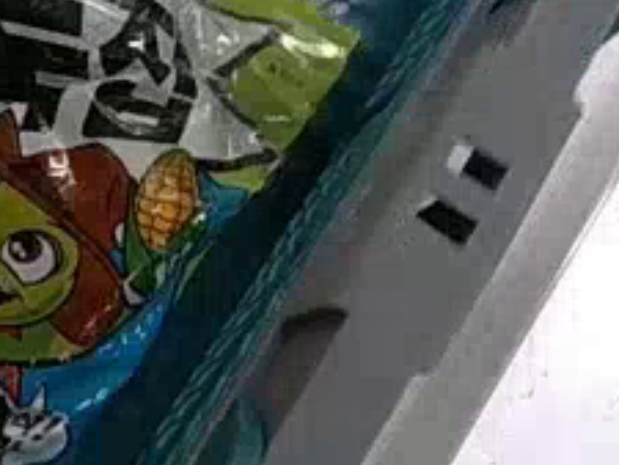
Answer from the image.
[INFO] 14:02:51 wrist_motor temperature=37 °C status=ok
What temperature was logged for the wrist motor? 37 °C
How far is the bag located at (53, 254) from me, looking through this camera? approximately 16.9 cm
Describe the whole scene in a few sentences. A shiny, colourful plastic package with cartoon characters and a drawing of corn fills the left side. To its right is a dark teal area with a textured edge, then a grey surface with two small dark rectangular openings. A pale ridged edge runs diagonally along the right, next to a bright white area.
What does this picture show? It shows a close, slightly blurry view of a glossy cartoon-printed package beside a teal edge and a grey slotted surface.
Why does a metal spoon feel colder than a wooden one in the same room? Metal conducts heat away from your hand faster than wood does.
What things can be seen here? A colourful plastic package with cartoon art, a teal textured edge, a grey surface with two dark slots, and a bright white area.
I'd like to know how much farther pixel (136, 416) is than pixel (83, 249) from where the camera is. approximately 2.8 cm
